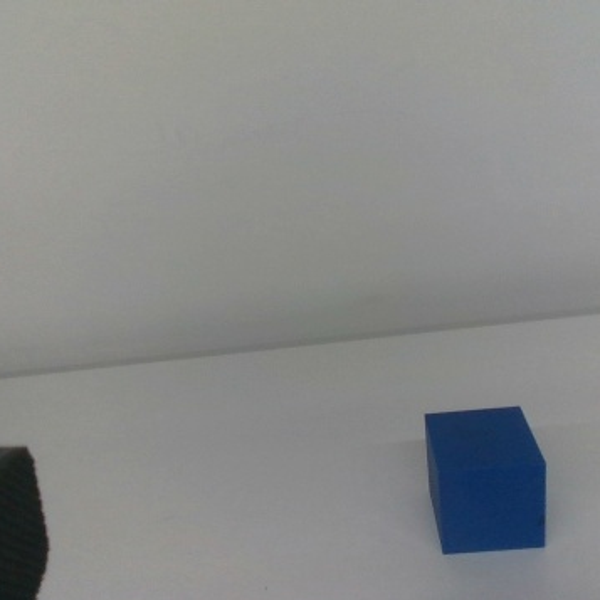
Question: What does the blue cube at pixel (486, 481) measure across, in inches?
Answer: To grasp the blue cube at pixel (486, 481), the gripper must open about 2.1 inches.

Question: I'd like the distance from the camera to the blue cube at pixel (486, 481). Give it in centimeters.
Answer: The blue cube at pixel (486, 481) sits 35.3 centimeters from the camera.

